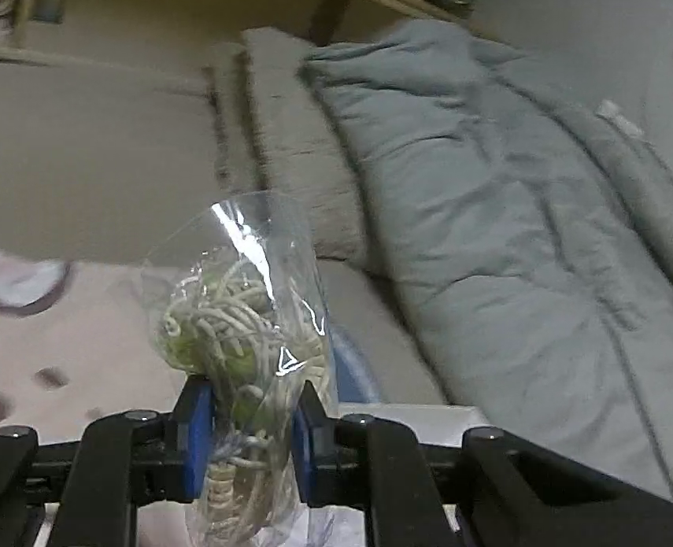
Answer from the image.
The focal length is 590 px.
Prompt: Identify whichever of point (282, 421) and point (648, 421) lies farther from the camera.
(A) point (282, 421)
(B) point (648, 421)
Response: B

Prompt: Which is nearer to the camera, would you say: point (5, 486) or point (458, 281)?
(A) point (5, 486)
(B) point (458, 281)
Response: A

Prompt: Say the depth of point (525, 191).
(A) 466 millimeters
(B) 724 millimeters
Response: B

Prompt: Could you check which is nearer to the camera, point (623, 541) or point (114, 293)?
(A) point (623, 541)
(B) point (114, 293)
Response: A

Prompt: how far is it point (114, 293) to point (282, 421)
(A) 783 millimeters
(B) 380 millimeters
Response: B

